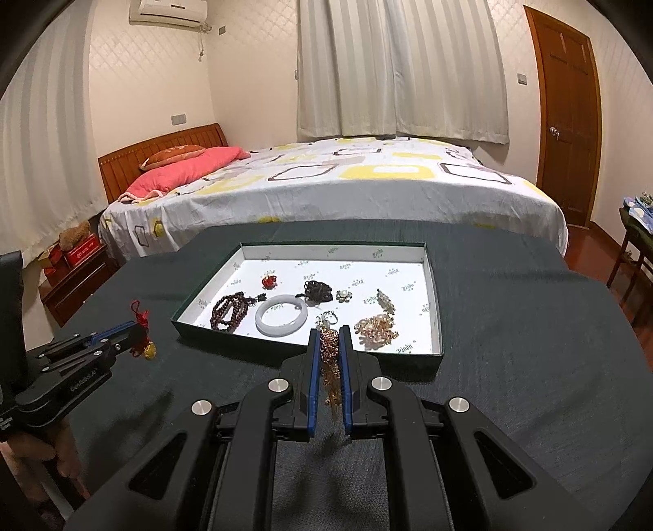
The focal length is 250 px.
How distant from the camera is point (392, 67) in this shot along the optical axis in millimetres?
1309

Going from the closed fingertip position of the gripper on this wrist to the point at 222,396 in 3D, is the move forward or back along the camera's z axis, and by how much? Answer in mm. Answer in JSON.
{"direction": "forward", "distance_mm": 94}

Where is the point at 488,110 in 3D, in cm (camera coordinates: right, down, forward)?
(116.0, -119.7, 126.5)

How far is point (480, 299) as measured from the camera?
0.29 metres

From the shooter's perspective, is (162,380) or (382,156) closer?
(162,380)

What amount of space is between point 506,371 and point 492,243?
12.33 inches

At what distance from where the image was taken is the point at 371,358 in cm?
9.5

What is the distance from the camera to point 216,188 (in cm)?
81.6

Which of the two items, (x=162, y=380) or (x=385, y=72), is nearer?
(x=162, y=380)

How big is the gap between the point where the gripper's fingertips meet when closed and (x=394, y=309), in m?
0.18

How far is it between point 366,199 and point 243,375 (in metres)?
0.48

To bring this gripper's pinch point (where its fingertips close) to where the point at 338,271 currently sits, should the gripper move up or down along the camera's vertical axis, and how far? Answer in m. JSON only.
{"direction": "up", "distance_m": 0.041}

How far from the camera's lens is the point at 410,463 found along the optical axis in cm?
4.6

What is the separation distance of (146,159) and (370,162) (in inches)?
60.99

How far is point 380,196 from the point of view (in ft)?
1.87

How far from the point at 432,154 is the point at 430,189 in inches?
22.53

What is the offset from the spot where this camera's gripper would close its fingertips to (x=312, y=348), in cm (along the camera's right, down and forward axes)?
(-0.9, -0.5, -2.6)

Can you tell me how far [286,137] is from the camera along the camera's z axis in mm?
1894

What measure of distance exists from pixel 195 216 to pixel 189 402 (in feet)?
2.32

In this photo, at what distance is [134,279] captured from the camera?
1.496 feet

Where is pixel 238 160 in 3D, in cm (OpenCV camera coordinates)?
(-65.3, -81.1, 156.9)

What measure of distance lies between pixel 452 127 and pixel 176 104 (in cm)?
218.4

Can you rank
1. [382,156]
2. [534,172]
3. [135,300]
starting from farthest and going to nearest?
[534,172] > [382,156] > [135,300]

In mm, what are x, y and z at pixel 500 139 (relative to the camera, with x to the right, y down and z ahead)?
(1296, -1018, 1365)

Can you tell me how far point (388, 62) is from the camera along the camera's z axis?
127.5 centimetres

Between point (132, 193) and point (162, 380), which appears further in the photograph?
point (132, 193)

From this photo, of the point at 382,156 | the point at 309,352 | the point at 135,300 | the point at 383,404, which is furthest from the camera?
the point at 382,156
